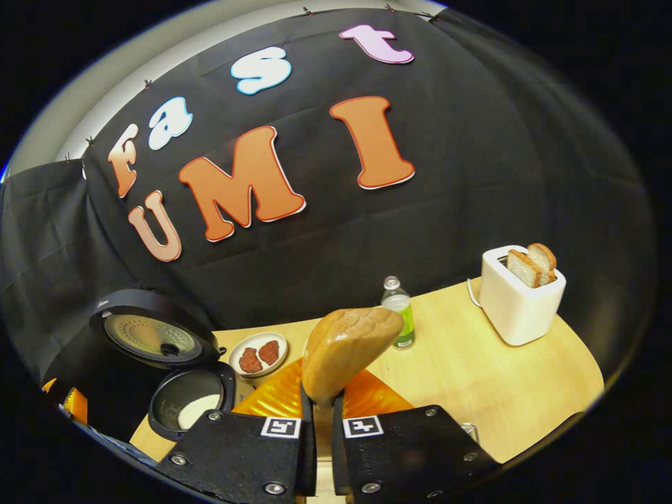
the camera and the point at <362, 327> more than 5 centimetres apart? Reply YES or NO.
YES
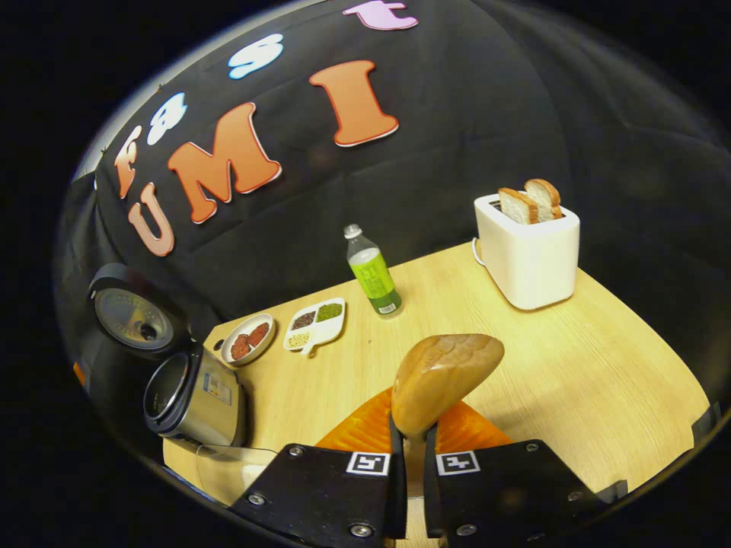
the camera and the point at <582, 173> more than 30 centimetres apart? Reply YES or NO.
YES
